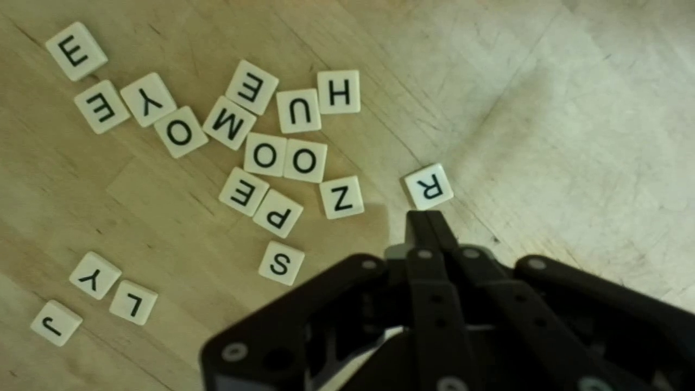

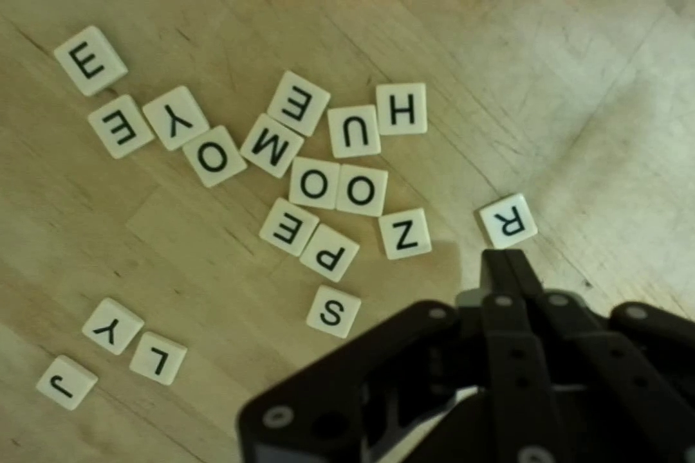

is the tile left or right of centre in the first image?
left
